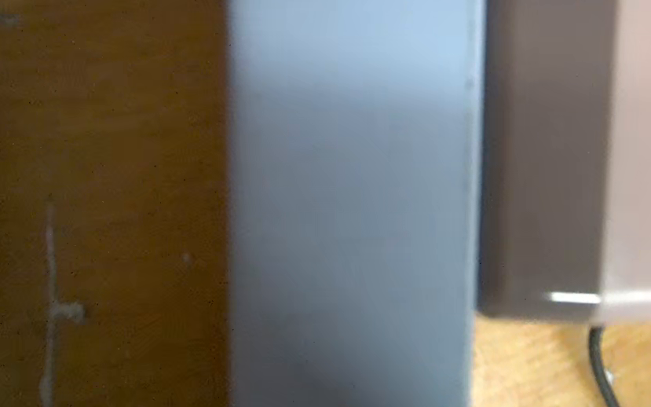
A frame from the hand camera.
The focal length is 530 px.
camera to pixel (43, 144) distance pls Maybe 0.085 m.
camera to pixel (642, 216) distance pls Maybe 0.063 m.
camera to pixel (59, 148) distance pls Maybe 0.086 m.
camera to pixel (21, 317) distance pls Maybe 0.090 m.
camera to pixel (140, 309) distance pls Maybe 0.095 m.
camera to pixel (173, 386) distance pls Maybe 0.099 m.
